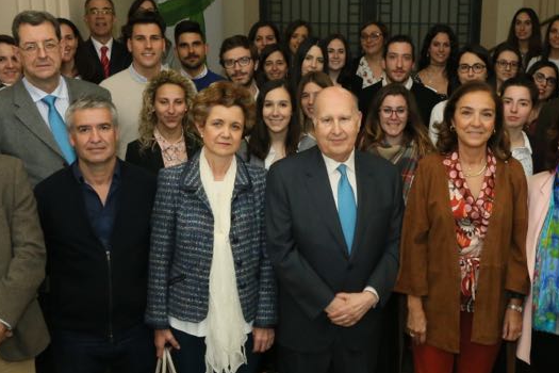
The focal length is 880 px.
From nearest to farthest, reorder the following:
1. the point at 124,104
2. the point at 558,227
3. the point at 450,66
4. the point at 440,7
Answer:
the point at 558,227, the point at 124,104, the point at 450,66, the point at 440,7

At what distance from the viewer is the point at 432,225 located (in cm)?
333

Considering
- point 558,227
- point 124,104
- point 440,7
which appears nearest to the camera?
point 558,227

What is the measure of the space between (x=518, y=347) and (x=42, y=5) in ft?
13.1

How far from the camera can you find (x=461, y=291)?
3.33m

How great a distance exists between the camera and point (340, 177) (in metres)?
3.33

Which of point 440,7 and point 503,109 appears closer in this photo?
point 503,109

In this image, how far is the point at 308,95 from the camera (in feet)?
13.9

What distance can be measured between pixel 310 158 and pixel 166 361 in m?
0.95

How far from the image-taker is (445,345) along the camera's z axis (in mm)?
3355

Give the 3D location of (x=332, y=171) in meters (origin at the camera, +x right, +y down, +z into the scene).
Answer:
(0.20, -0.06, 3.33)

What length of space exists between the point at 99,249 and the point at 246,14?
22.5ft

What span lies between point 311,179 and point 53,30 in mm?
1352

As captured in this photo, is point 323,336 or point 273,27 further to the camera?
point 273,27

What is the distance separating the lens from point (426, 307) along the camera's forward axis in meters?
3.41

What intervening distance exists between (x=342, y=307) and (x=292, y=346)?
0.90ft

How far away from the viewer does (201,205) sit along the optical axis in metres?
3.25

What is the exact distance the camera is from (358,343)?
11.1 feet

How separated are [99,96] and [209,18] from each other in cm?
606

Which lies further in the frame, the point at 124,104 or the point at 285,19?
the point at 285,19

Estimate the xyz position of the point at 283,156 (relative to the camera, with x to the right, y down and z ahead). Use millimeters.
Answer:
(22, -140, 4117)

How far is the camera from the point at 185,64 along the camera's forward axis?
196 inches

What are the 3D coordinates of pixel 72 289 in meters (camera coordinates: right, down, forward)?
(-0.76, 0.38, 3.27)
